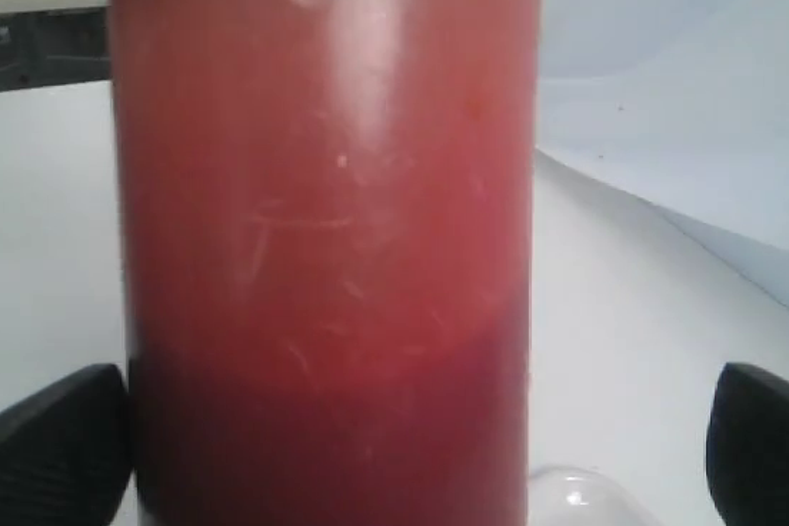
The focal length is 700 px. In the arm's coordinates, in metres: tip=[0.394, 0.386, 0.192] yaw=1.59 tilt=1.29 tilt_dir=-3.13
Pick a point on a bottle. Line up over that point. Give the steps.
Bottle: pixel (325, 225)
Going straight down, the gripper lands at: (416, 452)
Offset right in the image ≈ -0.014 m
Offset up in the image ≈ -0.003 m
Image right, in the arm's axes = (cos(yaw), sin(yaw)) = (cos(1.59), sin(1.59)) = (-0.019, 1.000)
Image up, in the arm's axes = (-sin(yaw), cos(yaw)) = (-1.000, -0.019)
Move = offset right * image right + offset up * image up = -0.014 * (-0.019, 1.000) + (-0.003) * (-1.000, -0.019) = (0.003, -0.014) m
Target = tip + move = (0.394, 0.386) + (0.003, -0.014) = (0.397, 0.372) m
Distance to move = sqrt(0.003^2 + (-0.014)^2) = 0.014 m
Lined up before the move (within 0.02 m)? 0.014 < 0.02, so yes
